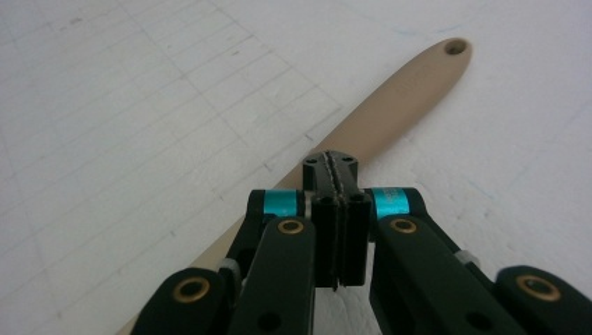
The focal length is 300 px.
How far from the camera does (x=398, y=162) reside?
127mm

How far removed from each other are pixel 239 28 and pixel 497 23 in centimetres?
14.6

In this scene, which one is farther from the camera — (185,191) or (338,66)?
(338,66)

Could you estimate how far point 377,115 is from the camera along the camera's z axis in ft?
0.403

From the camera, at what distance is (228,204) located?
0.125m

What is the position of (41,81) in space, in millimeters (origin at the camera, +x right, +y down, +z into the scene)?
(-151, -51, 178)

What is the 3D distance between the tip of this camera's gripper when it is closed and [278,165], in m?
0.027

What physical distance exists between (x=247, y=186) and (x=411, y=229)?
7.6 cm

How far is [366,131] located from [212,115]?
0.254ft

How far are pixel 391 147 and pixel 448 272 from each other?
0.079 metres

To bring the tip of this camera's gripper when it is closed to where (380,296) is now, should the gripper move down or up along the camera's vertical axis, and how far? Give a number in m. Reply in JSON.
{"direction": "down", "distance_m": 0.023}

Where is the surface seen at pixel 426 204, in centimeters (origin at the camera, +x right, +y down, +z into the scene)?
(5.0, 1.4, 11.6)

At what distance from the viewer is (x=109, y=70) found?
0.177m

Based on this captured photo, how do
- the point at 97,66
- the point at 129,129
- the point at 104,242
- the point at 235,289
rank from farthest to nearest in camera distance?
1. the point at 97,66
2. the point at 129,129
3. the point at 104,242
4. the point at 235,289

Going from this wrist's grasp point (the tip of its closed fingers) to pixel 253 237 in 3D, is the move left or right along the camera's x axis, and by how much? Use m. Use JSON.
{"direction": "left", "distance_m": 0.019}

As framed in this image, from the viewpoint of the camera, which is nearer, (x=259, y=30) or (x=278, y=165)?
(x=278, y=165)

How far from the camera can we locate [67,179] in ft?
0.459

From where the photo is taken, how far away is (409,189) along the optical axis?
0.273 feet

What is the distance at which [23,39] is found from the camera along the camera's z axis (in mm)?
202

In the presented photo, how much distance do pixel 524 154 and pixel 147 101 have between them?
0.586 ft

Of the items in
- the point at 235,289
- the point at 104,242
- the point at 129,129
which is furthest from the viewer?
the point at 129,129

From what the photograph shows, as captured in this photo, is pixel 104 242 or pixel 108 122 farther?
pixel 108 122

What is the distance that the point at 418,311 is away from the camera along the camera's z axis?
0.167 feet

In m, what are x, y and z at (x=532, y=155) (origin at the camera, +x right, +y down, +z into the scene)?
(0.096, -0.005, 0.122)

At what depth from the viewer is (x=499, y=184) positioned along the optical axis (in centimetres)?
11.7

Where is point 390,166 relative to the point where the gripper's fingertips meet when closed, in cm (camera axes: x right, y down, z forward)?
(2.9, -0.7, 1.1)
